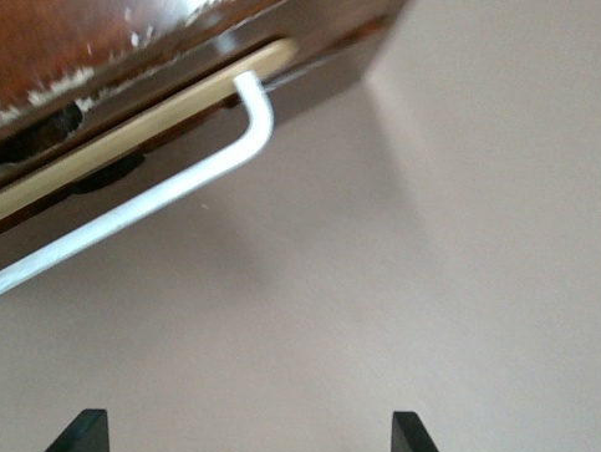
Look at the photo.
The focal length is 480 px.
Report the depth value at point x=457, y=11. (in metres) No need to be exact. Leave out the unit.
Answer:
0.36
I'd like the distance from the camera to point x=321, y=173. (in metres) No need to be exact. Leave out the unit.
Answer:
0.35
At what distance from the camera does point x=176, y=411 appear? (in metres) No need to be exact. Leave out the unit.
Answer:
0.34
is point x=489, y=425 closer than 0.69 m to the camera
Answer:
Yes.
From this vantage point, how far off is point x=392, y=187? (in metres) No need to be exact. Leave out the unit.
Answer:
0.36
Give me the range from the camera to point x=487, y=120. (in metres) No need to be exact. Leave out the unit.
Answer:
0.36
